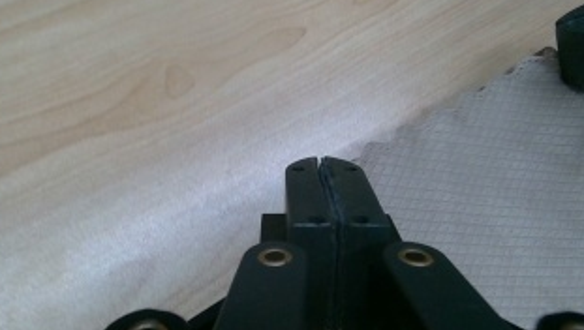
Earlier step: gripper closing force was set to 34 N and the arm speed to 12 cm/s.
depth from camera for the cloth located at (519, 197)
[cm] 14.1 centimetres.
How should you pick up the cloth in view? Pinch it gently by an edge or a fold and lift slowly so it doesn't slip out.
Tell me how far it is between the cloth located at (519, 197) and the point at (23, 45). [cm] 19.1 centimetres.
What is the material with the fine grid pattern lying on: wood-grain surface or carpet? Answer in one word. Wood-grain
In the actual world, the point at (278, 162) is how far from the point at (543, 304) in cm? 9.5 centimetres.
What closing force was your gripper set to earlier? 34 N
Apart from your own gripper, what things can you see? A wood-grain surface, a grey cloth, and part of a dark object
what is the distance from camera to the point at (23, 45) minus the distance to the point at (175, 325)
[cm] 9.5 centimetres.
